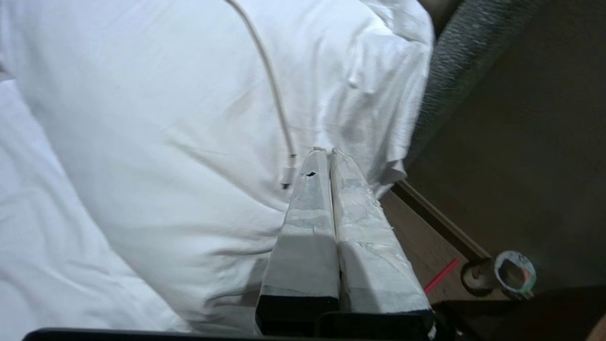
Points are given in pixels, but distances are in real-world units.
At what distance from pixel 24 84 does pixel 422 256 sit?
0.978 meters

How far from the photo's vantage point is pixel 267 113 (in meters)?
0.334

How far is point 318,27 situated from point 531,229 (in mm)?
663

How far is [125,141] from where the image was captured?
0.324m

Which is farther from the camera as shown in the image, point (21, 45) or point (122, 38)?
point (21, 45)

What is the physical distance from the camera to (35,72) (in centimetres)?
37.7

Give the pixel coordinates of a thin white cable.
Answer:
(273,81)

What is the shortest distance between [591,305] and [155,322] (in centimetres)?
49.0

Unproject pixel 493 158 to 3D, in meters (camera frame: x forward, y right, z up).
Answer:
(0.642, 0.380, 0.023)

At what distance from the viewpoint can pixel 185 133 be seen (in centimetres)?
32.2

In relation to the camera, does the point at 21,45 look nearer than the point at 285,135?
No

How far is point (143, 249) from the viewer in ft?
1.025

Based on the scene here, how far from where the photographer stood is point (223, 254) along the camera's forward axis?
0.319m

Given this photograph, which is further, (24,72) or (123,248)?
(24,72)

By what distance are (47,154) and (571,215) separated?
855 mm

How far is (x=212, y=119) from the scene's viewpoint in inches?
12.86

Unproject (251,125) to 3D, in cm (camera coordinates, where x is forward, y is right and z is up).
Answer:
(33.1, -5.3, 4.6)

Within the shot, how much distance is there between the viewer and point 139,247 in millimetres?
314
